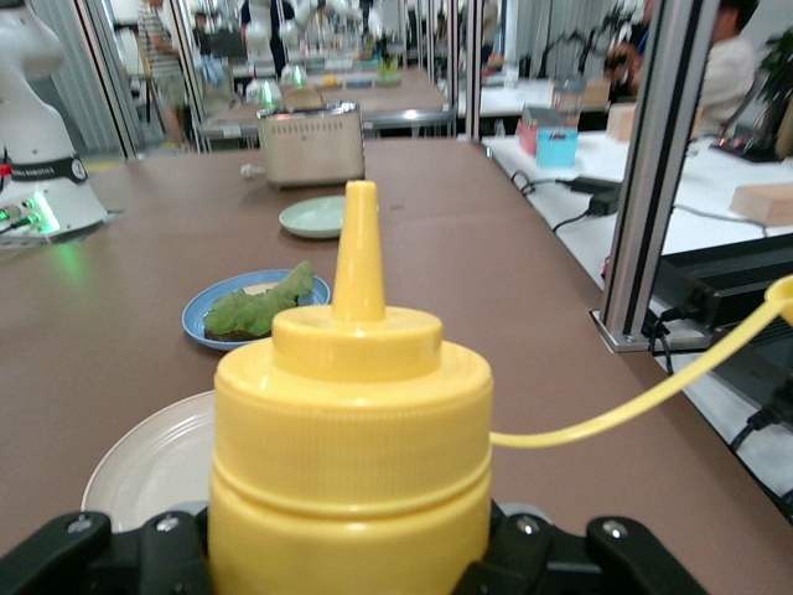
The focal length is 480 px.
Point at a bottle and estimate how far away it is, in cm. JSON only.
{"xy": [353, 448], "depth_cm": 7.6}
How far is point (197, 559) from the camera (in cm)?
9.2
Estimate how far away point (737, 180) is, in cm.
111.1
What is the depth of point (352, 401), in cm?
7.7
